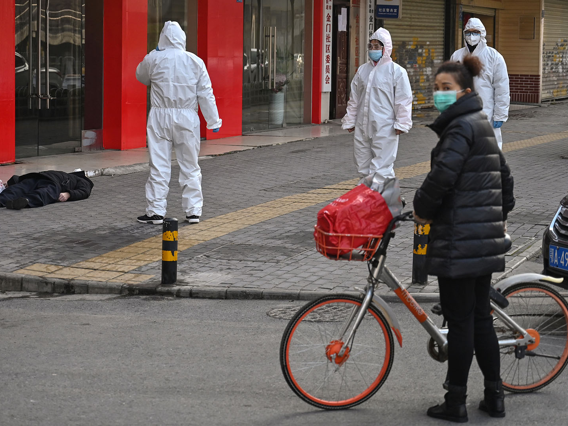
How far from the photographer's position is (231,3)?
1774cm

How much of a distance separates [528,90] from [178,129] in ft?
74.0

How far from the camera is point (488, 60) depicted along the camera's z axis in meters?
10.5

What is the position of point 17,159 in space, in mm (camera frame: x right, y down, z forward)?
(-3988, -801, 13924)

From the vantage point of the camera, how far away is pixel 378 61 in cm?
963

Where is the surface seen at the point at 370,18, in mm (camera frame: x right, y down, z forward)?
(2110, -4714, 22676)

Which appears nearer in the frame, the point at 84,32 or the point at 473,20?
the point at 473,20

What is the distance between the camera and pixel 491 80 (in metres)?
10.5

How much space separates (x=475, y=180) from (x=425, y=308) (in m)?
2.40

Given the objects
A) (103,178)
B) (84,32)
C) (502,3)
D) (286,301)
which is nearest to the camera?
(286,301)

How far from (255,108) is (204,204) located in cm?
873

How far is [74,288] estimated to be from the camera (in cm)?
742

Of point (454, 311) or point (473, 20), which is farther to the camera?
point (473, 20)

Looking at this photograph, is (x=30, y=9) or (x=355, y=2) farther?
(x=355, y=2)

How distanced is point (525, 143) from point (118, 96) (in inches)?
302

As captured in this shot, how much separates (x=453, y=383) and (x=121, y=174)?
9.54 metres

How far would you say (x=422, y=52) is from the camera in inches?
1023

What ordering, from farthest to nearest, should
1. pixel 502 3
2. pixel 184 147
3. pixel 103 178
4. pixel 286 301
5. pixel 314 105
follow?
pixel 502 3 > pixel 314 105 > pixel 103 178 > pixel 184 147 > pixel 286 301

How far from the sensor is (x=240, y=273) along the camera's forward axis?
7.61m

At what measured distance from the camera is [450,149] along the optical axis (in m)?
4.26

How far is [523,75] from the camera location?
30030 millimetres

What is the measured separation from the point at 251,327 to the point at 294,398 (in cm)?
143

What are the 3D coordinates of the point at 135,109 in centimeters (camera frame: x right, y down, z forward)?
(-249, -173, 1557)
